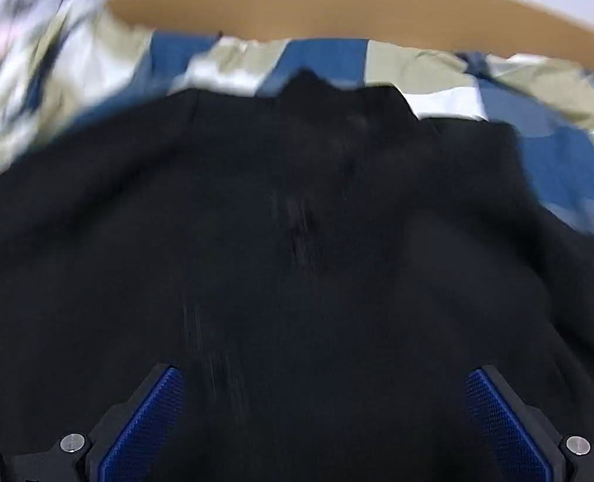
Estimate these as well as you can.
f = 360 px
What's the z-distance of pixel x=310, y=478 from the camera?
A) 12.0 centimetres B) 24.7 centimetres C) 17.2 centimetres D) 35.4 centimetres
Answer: A
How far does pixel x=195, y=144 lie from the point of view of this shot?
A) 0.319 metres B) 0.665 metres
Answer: A
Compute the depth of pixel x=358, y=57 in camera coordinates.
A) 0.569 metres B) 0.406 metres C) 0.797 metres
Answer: A
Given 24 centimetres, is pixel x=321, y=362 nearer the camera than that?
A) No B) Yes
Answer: B
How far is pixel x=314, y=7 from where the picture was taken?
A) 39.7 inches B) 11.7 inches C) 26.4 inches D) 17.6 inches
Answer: C
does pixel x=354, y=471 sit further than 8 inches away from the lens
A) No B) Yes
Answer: A
